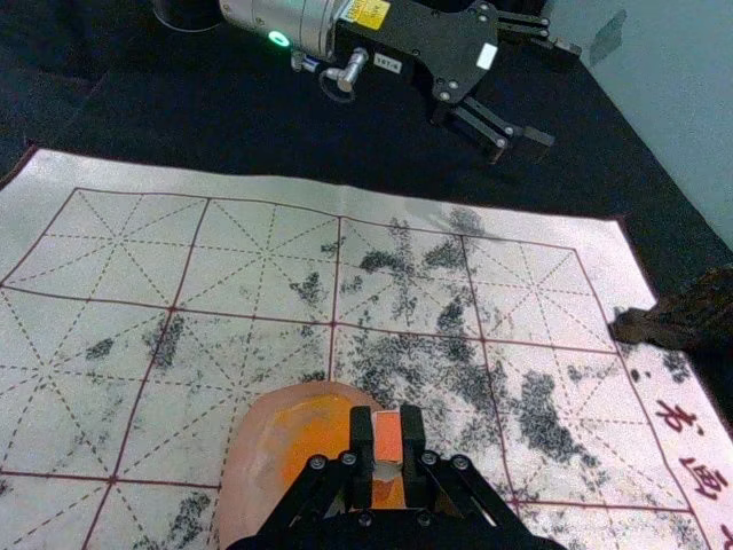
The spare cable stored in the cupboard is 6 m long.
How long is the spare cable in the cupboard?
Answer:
6 m
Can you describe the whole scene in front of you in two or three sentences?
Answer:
A white sheet with red grid lines, dashed guide lines and dark smudges lies on a black surface, with red Chinese characters along its right edge. At the bottom, a black gripper holds an orange-ended item by a pinkish, rounded dish with orange in it. A silver and black robot arm with an open gripper reaches in at the top, and a pale wall is at the upper right.
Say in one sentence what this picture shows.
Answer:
A black gripper holds a small orange-ended object over a pinkish dish on a white sheet printed with a red grid, with another robot arm at the far side.
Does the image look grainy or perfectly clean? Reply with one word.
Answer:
Grainy
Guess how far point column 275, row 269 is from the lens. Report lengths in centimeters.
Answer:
30.7 centimeters
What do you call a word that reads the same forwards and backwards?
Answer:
A palindrome
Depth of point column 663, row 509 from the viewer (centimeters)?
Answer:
23.9 centimeters
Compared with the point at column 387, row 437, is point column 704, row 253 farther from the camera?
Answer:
yep
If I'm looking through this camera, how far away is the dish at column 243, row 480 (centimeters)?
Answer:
21.2 centimeters
